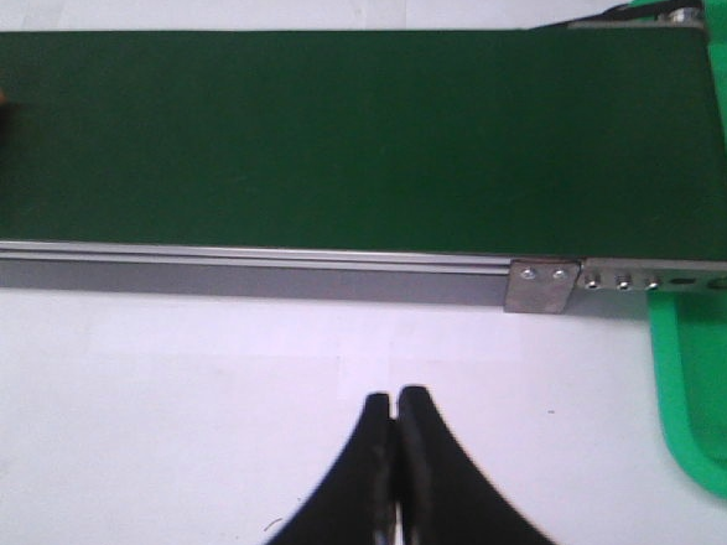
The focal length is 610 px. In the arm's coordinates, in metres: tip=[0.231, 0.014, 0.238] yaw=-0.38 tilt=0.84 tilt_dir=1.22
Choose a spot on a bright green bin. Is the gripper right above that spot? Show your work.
Bright green bin: at (722, 346)
Where the gripper would land: (424, 535)
Gap right in the picture ≈ 0.168 m
Gap up in the picture ≈ 0.093 m
Picture right, in the arm's axes = (cos(yaw), sin(yaw)) = (cos(-0.38), sin(-0.38)) = (0.929, -0.371)
Picture up, in the arm's axes = (-sin(yaw), cos(yaw)) = (0.371, 0.929)
Move = gap right × picture right + gap up × picture up = 0.168 × (0.929, -0.371) + 0.093 × (0.371, 0.929) = (0.191, 0.024) m
Goal = tip + move = (0.231, 0.014) + (0.191, 0.024) = (0.422, 0.038) m
Length of the move = √(0.191² + 0.024²) = 0.193 m
Lined up (within 0.02 m)? 0.193 ≥ 0.02, so no
